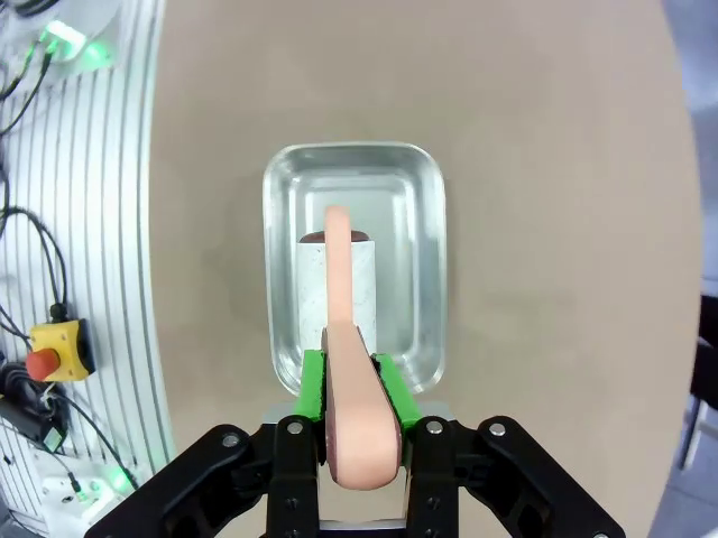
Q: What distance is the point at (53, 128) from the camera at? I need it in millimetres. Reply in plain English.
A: Relative to the camera, the point at (53, 128) sits at a depth of 452mm.
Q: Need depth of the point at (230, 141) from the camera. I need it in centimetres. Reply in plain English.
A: The point at (230, 141) lies at roughly 32.8cm from the camera.
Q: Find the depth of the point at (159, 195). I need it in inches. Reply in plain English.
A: The point at (159, 195) appears at a camera distance of 12.9in.
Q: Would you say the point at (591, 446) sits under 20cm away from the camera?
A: No
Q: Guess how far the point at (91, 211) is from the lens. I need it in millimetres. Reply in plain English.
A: Relative to the camera, the point at (91, 211) sits at a depth of 469mm.
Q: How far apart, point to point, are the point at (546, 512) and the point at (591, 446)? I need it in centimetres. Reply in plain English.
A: The vector from the point at (546, 512) to the point at (591, 446) has a length of 38.5cm.
